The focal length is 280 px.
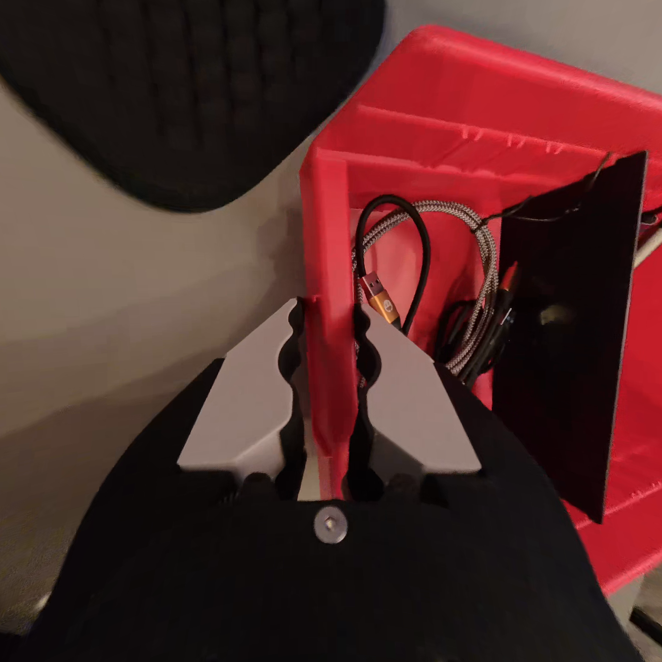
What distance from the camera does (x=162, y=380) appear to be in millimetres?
151

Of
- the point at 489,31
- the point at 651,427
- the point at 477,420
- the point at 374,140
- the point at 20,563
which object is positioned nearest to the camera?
the point at 477,420

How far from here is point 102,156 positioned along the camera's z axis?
122mm

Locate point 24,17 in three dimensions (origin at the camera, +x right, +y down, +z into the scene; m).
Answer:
(-0.119, -0.121, 0.108)

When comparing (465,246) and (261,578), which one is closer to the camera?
(261,578)

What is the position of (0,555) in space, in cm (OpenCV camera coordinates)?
(-16.0, 10.9, 13.4)

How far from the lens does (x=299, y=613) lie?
0.040 metres

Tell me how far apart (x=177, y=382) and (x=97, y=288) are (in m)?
0.060

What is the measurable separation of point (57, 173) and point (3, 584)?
0.200m

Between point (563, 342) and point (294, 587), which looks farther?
point (563, 342)

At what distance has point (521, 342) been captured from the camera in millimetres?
190

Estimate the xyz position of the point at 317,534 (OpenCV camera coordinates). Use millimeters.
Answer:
(-2, 36, 49)

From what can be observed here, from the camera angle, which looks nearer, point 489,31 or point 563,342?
point 563,342

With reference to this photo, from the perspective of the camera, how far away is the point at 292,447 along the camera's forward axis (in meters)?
0.073

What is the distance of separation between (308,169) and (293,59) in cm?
7.4

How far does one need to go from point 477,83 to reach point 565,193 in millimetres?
112

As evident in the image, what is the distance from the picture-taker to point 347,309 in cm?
12.8

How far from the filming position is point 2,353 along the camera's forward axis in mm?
128

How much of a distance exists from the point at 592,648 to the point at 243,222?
0.179 meters

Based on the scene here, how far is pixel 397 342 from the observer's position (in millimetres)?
103

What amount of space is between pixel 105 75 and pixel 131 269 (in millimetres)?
81

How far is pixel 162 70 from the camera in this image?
125 mm

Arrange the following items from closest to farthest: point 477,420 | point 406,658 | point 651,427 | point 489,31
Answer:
point 406,658
point 477,420
point 489,31
point 651,427
